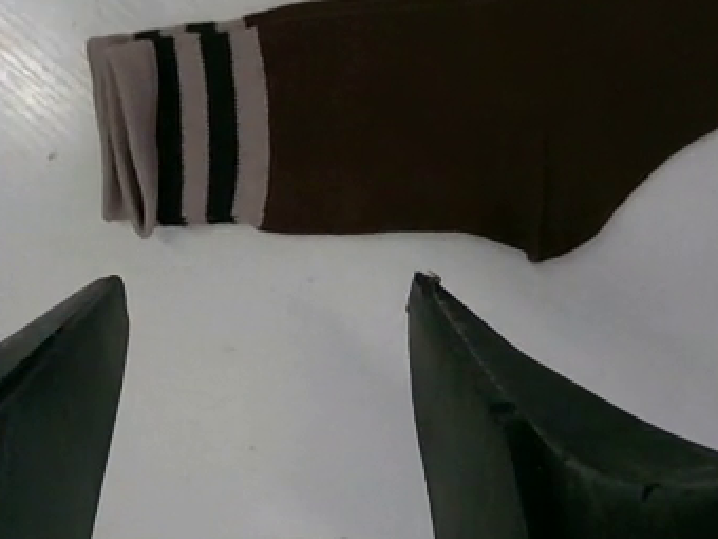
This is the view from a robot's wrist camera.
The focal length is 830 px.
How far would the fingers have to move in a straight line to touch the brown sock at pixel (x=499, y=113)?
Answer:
173mm.
